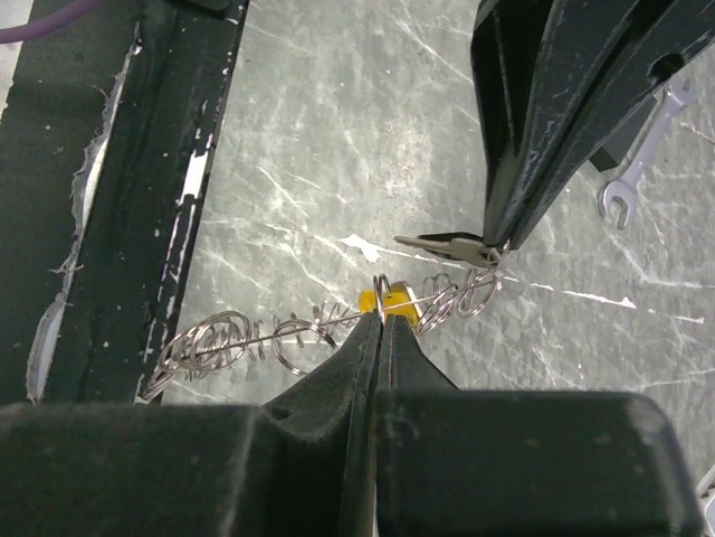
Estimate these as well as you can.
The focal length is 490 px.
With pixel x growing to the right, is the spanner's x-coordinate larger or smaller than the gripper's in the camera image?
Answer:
Larger
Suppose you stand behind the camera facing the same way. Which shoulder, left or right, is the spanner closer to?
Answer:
Right
